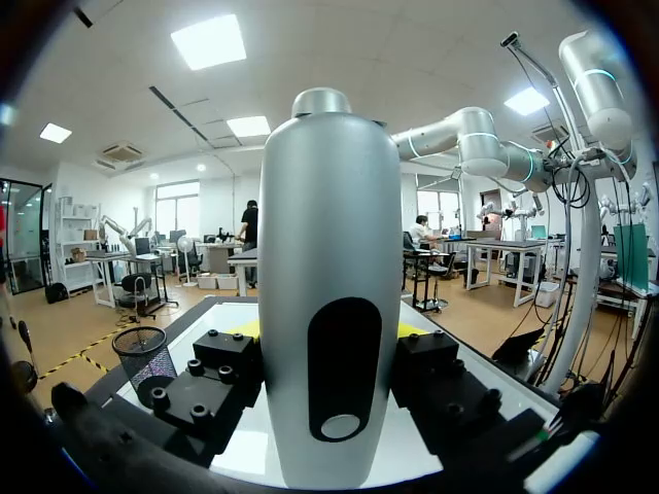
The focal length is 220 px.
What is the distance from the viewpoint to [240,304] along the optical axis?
0.63 meters

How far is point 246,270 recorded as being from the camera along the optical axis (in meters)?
3.79

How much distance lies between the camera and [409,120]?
281.3 cm

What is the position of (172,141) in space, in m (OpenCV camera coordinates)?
(-2.683, -1.704, 2.746)

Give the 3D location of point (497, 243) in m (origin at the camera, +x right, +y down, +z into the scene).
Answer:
(2.377, 0.041, 2.385)

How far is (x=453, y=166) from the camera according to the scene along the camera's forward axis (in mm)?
4492

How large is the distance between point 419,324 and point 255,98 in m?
2.80

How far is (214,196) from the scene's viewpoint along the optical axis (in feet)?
16.14

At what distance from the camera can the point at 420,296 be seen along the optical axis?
269.3 cm

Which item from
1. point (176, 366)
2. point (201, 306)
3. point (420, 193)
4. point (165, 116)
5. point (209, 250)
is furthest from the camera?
point (420, 193)

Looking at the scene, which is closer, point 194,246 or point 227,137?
point 227,137

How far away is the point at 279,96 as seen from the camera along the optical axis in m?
2.17

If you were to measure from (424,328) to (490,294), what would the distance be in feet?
9.91

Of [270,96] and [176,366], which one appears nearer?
[176,366]

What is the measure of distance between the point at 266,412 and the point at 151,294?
3.41 m

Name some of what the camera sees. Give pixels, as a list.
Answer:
- probe [330, 310]

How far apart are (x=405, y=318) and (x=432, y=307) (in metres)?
2.19

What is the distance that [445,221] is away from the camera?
4.73 meters
